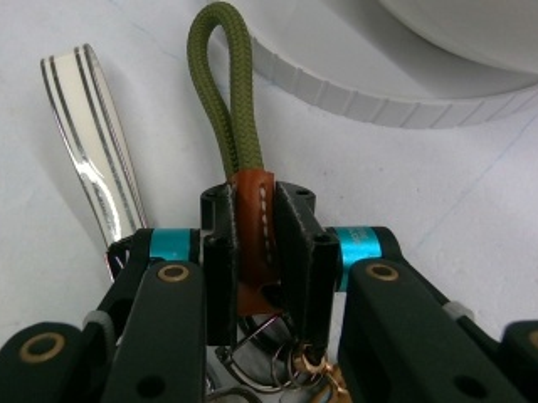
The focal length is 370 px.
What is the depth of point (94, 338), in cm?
6.2
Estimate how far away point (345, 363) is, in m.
0.073
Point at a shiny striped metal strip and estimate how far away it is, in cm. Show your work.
Location: (88, 141)
Opposite edges: (69, 154), (122, 136)
Size in pixels = sqrt((122 - 69)^2 + (154 - 136)^2) = 56 px
True size: about 1.8 cm
Depth = focal length * true size / size in pixels = 370 * 1.8 / 56 = 11.9 cm
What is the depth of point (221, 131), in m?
0.109
